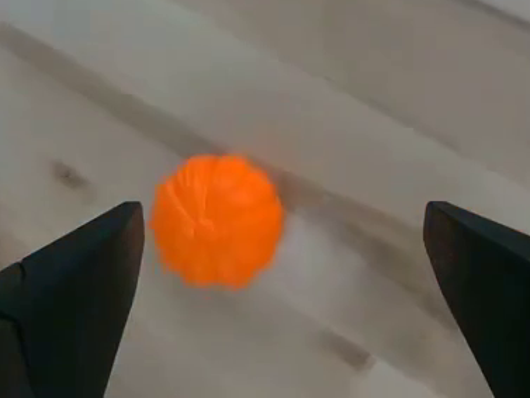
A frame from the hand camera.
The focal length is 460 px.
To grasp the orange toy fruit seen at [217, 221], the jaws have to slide left.
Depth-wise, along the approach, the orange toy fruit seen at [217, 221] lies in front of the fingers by 4.5 centimetres.
